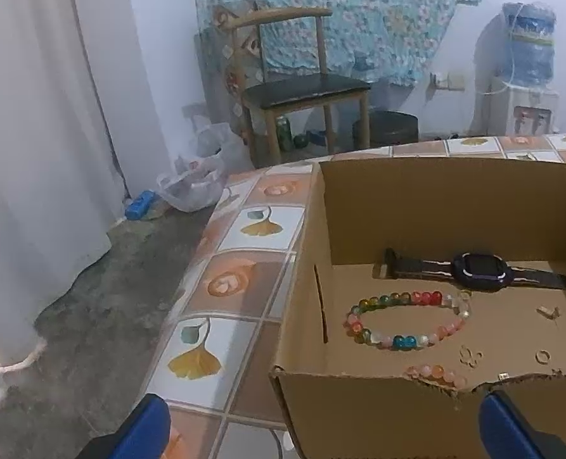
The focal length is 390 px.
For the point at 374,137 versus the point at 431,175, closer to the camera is the point at 431,175.
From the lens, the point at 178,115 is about 1.7 meters away.
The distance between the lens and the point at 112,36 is 1.3 meters.
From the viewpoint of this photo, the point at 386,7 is 1.6 meters away.
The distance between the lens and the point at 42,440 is 0.8 meters.
